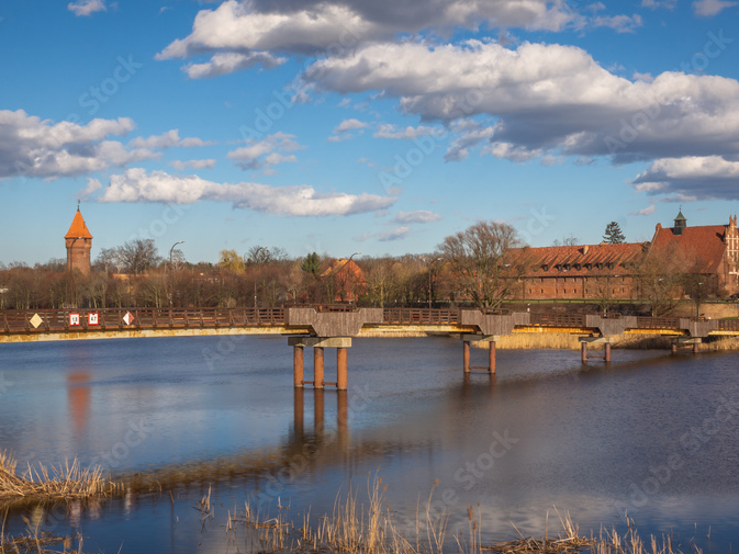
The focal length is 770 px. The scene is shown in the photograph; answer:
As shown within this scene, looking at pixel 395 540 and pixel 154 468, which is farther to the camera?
pixel 154 468

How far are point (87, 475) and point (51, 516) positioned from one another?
11.4ft

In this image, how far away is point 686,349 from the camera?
77.9 meters

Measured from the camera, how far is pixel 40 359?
68.7m

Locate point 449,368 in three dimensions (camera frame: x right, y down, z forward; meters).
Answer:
(6.73, 7.70, 64.86)

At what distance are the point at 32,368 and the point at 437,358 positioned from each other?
36.1 metres

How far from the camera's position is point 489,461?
27.4 m

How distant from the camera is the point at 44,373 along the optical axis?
185 ft

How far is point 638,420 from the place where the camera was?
36.5m

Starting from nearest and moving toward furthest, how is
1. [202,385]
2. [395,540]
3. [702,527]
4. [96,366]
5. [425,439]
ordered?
[395,540], [702,527], [425,439], [202,385], [96,366]

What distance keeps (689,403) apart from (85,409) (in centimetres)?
3203

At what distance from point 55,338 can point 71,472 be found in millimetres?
14562

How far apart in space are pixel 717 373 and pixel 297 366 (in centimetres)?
3202

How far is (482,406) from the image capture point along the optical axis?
42.3m

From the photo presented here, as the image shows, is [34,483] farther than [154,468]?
No

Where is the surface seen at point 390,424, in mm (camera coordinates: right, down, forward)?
(973, 6913, 36035)

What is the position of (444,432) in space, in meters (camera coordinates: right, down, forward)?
(3.29, 6.89, 33.92)

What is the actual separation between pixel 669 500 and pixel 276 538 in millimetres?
11335

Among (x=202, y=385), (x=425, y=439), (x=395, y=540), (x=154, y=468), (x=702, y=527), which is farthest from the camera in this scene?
(x=202, y=385)

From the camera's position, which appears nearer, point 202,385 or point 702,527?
point 702,527

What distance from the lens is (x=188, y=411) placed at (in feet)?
127

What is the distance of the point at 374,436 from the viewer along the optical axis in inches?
1288

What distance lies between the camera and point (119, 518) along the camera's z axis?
19014 millimetres
